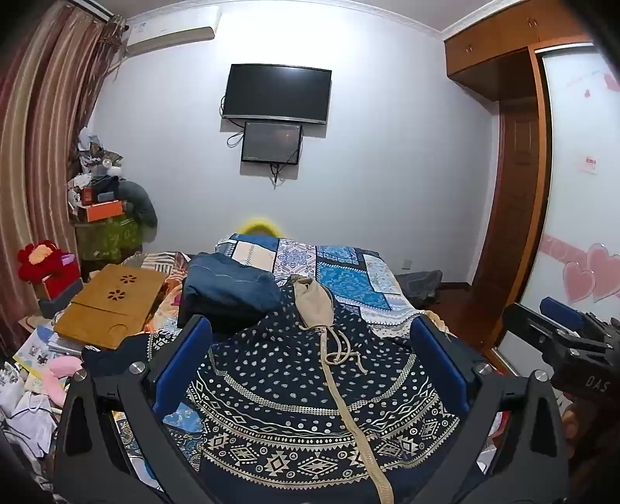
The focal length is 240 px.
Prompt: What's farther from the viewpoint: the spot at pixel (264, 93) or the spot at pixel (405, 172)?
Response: The spot at pixel (405, 172)

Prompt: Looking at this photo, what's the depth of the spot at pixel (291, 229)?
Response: 1.75 metres

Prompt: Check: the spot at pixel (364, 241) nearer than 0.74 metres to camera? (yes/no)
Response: No

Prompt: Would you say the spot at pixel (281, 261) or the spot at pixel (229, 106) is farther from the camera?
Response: The spot at pixel (229, 106)

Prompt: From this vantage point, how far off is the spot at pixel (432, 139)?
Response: 1.60 metres

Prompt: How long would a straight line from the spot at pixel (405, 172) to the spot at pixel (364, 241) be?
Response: 0.64 metres

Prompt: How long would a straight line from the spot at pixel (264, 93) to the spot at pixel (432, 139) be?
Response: 1.34 metres

